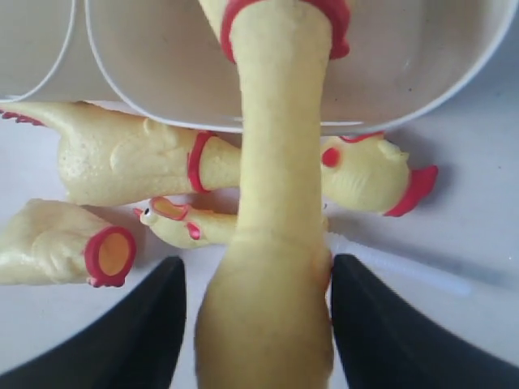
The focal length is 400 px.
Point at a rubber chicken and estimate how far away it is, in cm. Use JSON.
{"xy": [368, 177], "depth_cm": 25.8}
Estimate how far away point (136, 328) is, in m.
0.08
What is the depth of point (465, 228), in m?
0.27
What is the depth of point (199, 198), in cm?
34.3
